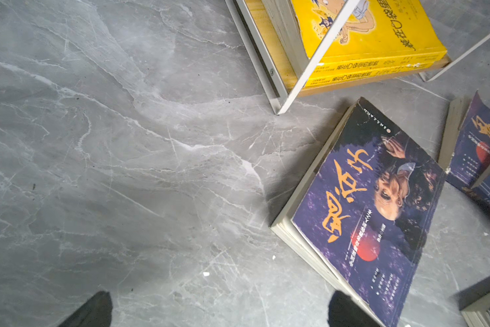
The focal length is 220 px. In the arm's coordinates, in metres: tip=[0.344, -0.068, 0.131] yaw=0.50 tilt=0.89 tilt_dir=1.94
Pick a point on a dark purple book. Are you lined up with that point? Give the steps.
Dark purple book: at (363, 217)
Where the gripper would land if lowered vertically: (199, 294)
Offset right in the picture ≈ 0.169 m
Offset up in the picture ≈ 0.066 m
Picture right, in the arm's axes = (cos(yaw), sin(yaw)) = (cos(0.50), sin(0.50)) = (0.878, 0.479)
Picture up, in the arm's axes = (-sin(yaw), cos(yaw)) = (-0.479, 0.878)
Move = offset right · picture right + offset up · picture up = 0.169 · (0.878, 0.479) + 0.066 · (-0.479, 0.878) = (0.117, 0.139) m
Goal = tip + move = (0.344, -0.068) + (0.117, 0.139) = (0.461, 0.071) m
Distance to move = √(0.117² + 0.139²) = 0.182 m
Lined up (within 0.02 m)? 0.182 ≥ 0.02, so no
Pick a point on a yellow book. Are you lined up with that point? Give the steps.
Yellow book: at (387, 36)
Where the gripper would land if lowered vertically: (199, 294)
Offset right in the picture ≈ 0.219 m
Offset up in the picture ≈ 0.265 m
Picture right, in the arm's axes = (cos(yaw), sin(yaw)) = (cos(0.50), sin(0.50)) = (0.878, 0.479)
Picture up, in the arm's axes = (-sin(yaw), cos(yaw)) = (-0.479, 0.878)
Move = offset right · picture right + offset up · picture up = 0.219 · (0.878, 0.479) + 0.265 · (-0.479, 0.878) = (0.065, 0.338) m
Goal = tip + move = (0.344, -0.068) + (0.065, 0.338) = (0.409, 0.270) m
Distance to move = √(0.065² + 0.338²) = 0.344 m
Lined up (within 0.02 m)? 0.344 ≥ 0.02, so no
